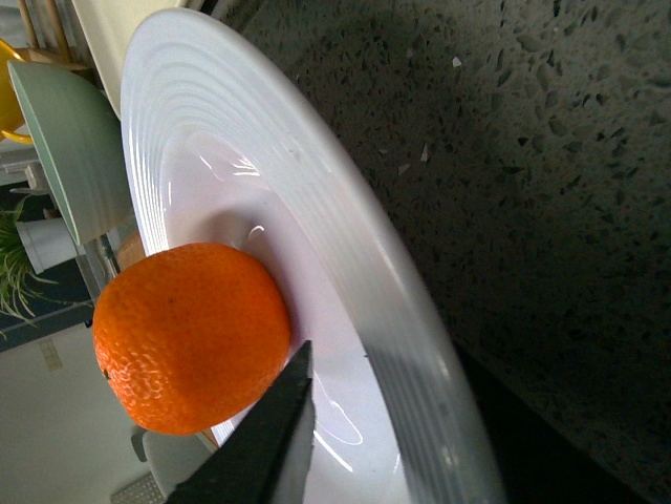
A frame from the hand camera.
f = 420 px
Is the breadth of the orange at pixel [192, 333] smaller than 0.1 m?
Yes.
